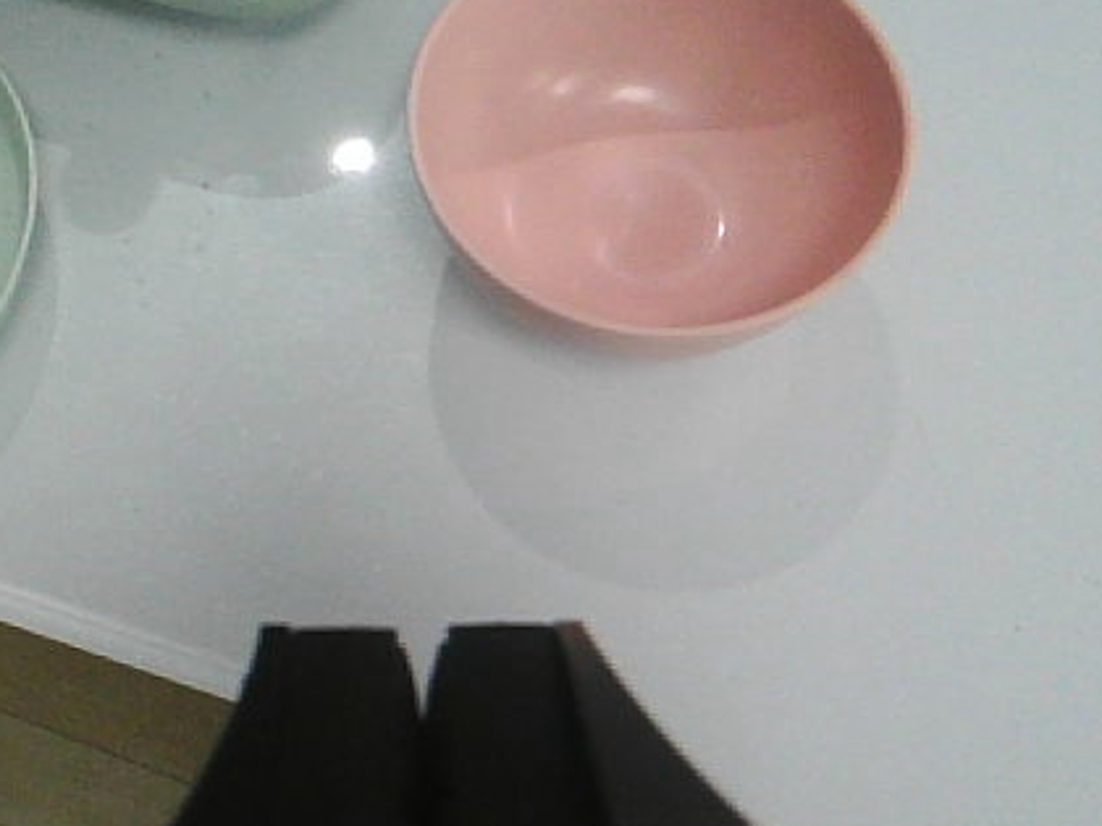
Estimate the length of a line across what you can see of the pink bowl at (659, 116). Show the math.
Physical span ≈ 13.2 cm
Edge pixels: (413, 97), (902, 158)
Apparent span = √((902 - 413)² + (158 - 97)²) = 493 px
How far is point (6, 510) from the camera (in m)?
0.37
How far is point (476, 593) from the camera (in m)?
0.36
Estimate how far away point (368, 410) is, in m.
0.38
